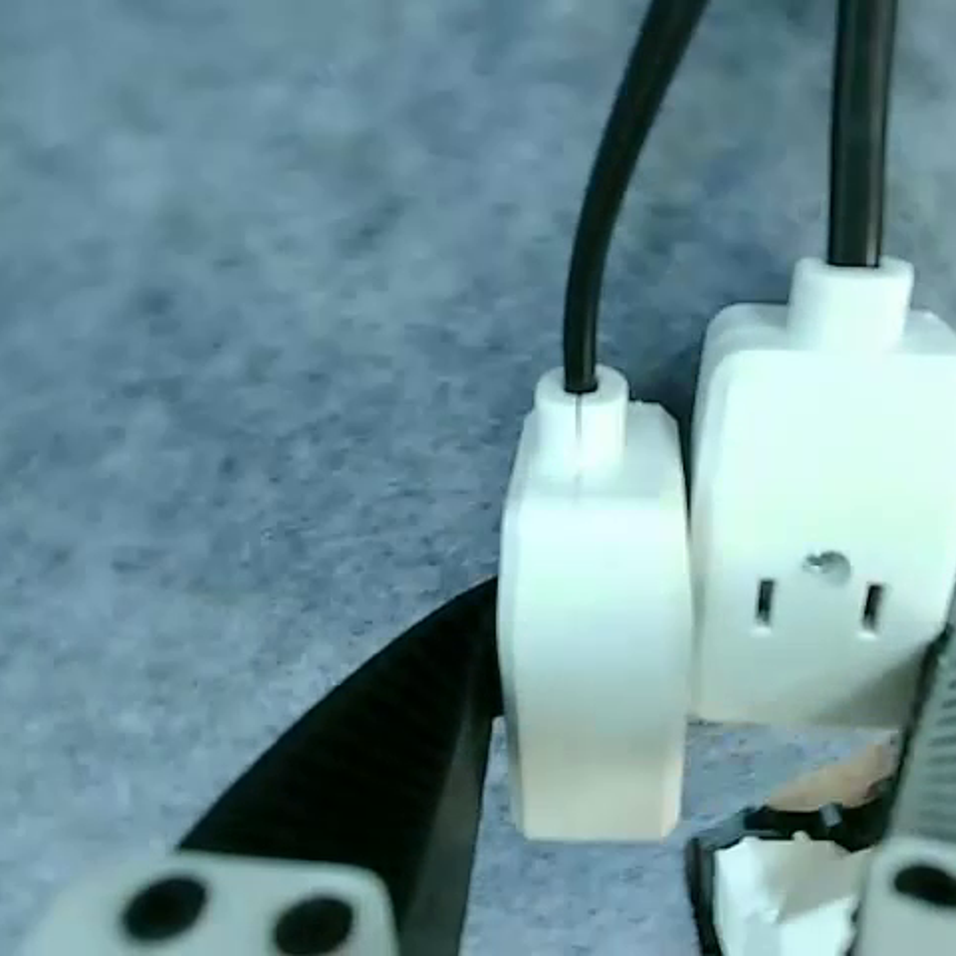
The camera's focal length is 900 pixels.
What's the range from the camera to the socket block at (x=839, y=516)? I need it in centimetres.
9.8 centimetres
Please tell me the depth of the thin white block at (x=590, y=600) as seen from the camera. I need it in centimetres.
9.9 centimetres
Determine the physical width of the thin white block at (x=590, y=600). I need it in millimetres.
21 millimetres
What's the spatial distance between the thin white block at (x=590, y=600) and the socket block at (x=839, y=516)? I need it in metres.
0.029 metres
